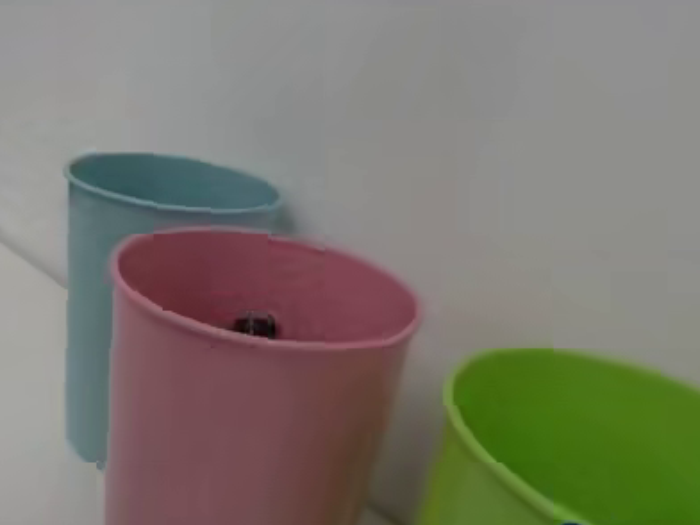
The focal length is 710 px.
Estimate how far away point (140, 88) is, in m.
0.672
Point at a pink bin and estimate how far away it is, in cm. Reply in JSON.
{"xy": [234, 491], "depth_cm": 33.8}
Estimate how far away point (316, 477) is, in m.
0.345
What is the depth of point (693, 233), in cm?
37.8
